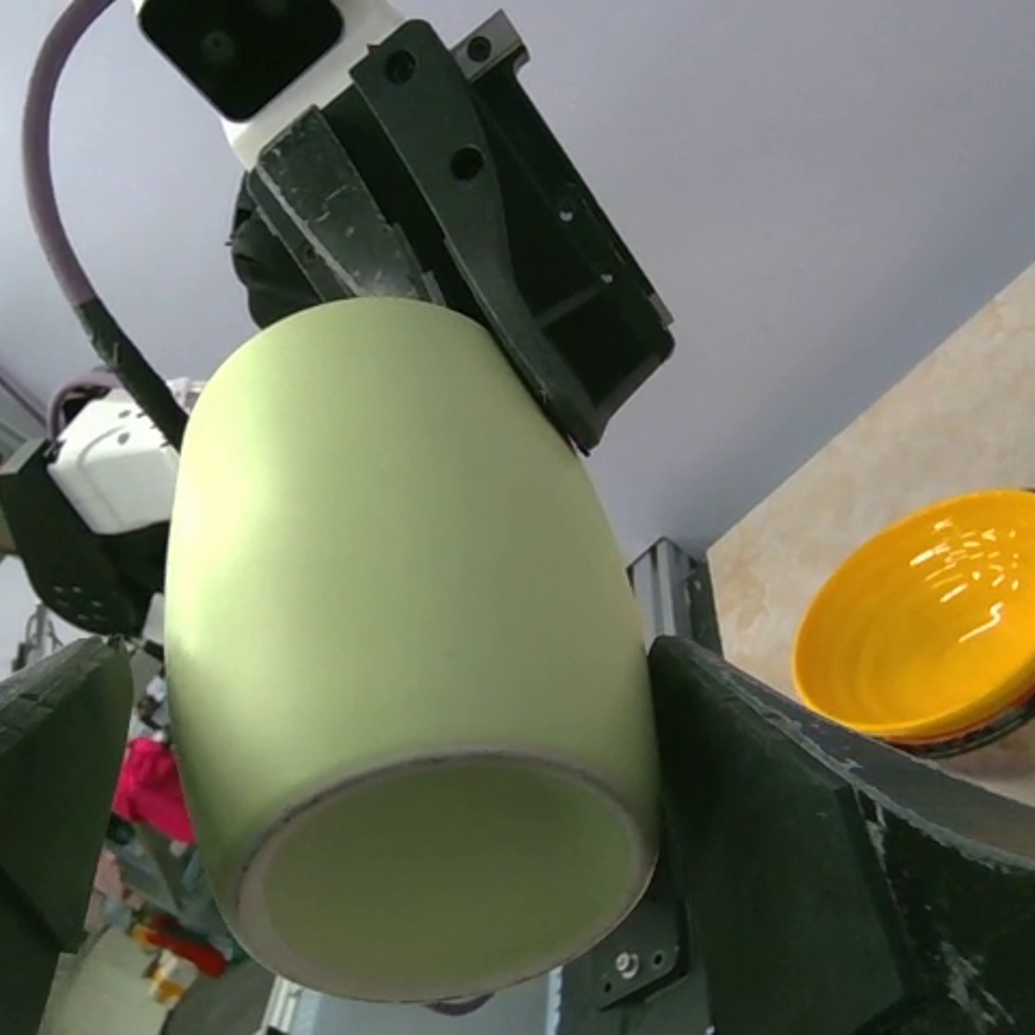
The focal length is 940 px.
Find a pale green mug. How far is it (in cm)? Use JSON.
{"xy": [408, 645], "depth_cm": 11.1}
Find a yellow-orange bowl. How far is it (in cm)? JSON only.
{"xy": [947, 609], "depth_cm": 40.5}
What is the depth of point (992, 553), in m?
0.391
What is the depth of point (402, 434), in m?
0.137
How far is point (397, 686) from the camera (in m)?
0.107
